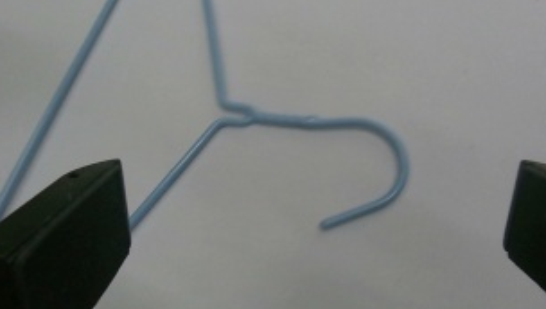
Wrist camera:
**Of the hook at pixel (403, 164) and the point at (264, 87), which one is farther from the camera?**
the point at (264, 87)

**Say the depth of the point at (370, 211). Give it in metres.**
0.182 m

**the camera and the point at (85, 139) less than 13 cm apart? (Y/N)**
N

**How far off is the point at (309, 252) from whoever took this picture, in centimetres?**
17.7 cm

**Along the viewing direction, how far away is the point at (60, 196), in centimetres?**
7.4 cm

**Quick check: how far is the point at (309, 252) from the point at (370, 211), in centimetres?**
3.5 cm

